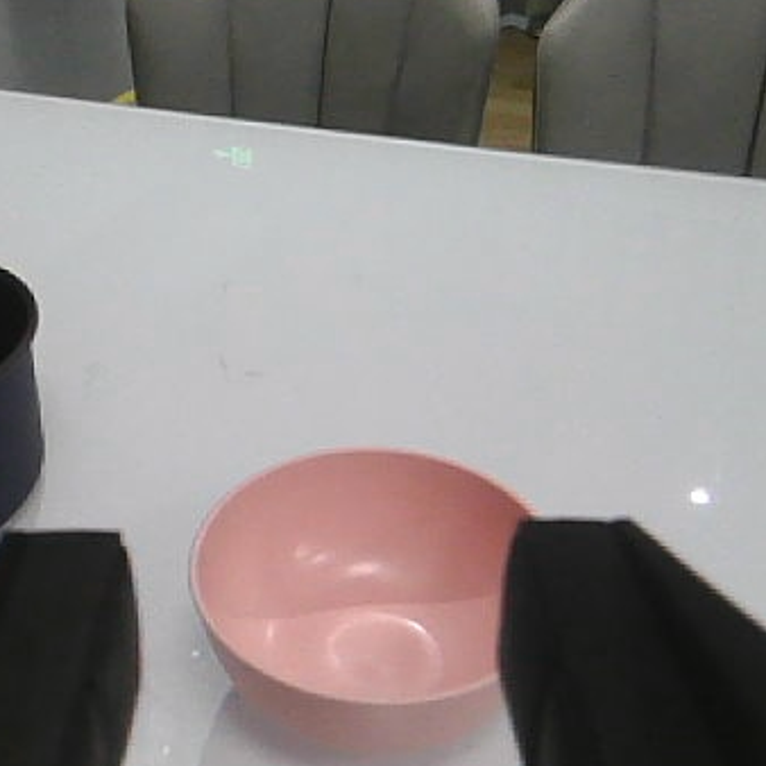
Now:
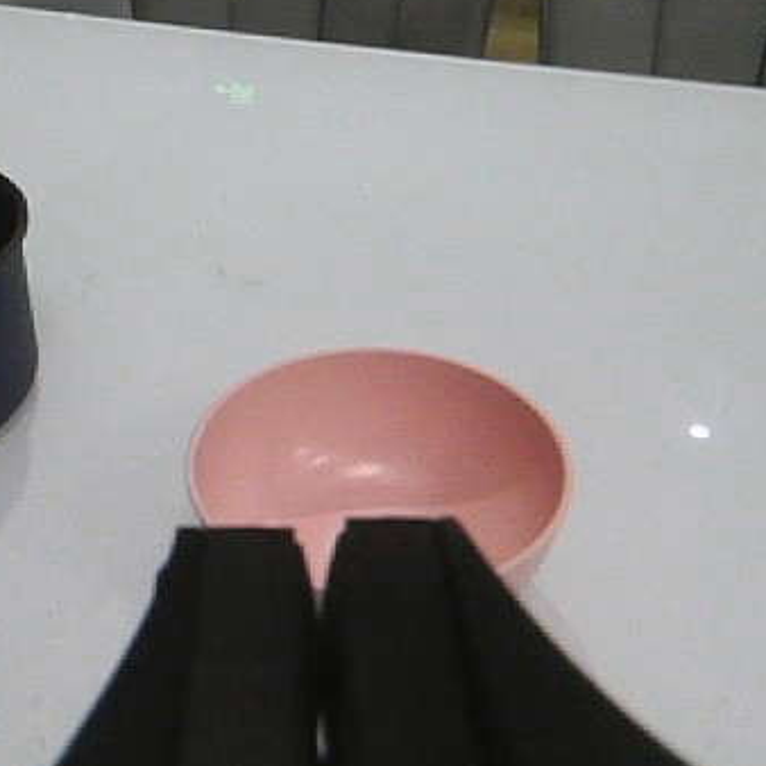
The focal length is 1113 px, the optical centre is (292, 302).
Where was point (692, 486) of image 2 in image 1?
hidden
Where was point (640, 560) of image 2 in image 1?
hidden
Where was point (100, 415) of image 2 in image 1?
[104, 509]
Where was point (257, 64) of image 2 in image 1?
[257, 151]
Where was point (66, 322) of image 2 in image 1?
[71, 414]
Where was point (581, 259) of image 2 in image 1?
[573, 350]
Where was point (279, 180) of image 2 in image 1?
[279, 268]
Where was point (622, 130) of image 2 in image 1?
[612, 219]
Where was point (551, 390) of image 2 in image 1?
[544, 485]
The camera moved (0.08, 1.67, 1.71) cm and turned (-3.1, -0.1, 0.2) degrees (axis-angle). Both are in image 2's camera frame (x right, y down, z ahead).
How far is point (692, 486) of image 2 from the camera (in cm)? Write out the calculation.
In image 1: hidden, so can't triangulate
Depth ≈ 46.2 cm
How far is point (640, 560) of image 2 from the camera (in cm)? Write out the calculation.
In image 1: hidden, so can't triangulate
Depth ≈ 42.5 cm
